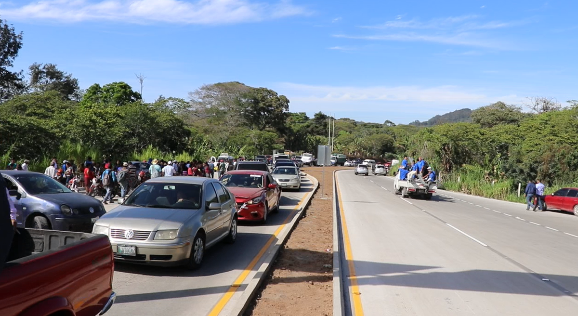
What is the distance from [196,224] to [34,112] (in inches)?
1204

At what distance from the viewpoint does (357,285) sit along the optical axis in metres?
7.97

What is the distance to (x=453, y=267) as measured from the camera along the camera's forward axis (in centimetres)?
965

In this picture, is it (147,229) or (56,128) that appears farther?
(56,128)

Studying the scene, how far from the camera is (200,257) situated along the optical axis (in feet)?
28.0

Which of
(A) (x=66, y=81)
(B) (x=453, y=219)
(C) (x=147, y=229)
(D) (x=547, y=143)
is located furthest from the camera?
(A) (x=66, y=81)

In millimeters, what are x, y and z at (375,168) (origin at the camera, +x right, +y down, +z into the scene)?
(12010, 1505, 68062)

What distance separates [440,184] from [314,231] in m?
30.2

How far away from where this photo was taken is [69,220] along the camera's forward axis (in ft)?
32.8

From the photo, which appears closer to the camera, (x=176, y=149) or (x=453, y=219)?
(x=453, y=219)

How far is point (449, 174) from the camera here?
4581 cm

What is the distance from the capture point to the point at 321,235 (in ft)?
42.3

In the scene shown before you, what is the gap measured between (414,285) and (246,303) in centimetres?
319

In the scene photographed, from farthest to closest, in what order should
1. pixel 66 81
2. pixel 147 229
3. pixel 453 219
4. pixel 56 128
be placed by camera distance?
pixel 66 81, pixel 56 128, pixel 453 219, pixel 147 229

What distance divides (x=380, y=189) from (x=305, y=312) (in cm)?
2896

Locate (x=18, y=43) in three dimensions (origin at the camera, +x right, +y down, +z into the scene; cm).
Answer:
(-1513, -639, 2736)

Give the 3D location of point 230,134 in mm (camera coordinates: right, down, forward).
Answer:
(-7951, -3200, 67125)

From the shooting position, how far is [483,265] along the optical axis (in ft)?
32.6

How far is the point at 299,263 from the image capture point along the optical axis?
9.41 meters

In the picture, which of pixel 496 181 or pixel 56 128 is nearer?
pixel 56 128

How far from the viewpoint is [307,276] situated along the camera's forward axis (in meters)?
8.39

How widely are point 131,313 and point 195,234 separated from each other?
2.29 meters

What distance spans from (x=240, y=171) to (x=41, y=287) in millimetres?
12766
